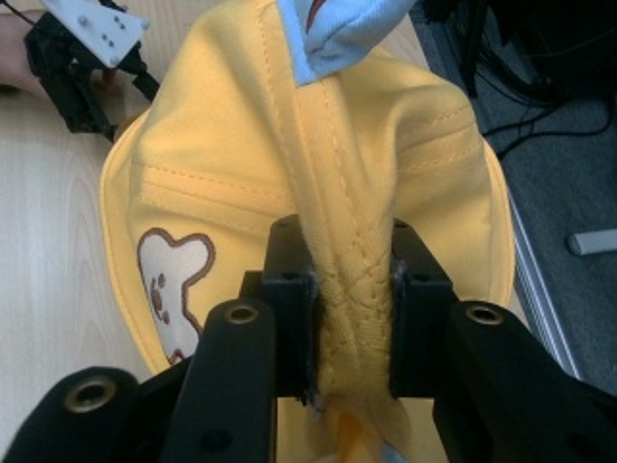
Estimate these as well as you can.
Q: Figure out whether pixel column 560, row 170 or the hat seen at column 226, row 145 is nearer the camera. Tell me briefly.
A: Pretty sure it's the hat seen at column 226, row 145.
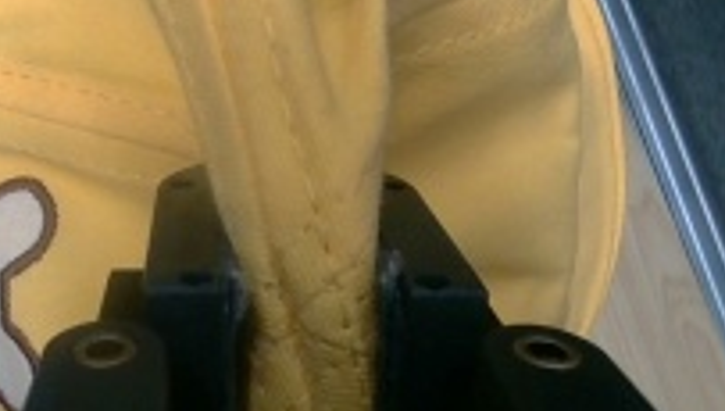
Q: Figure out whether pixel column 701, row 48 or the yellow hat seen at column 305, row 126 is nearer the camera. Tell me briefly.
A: Pretty sure it's the yellow hat seen at column 305, row 126.
